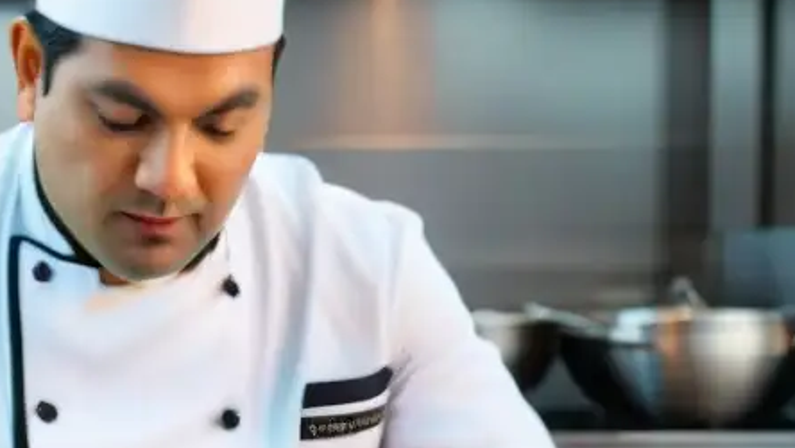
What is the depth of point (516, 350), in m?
3.336
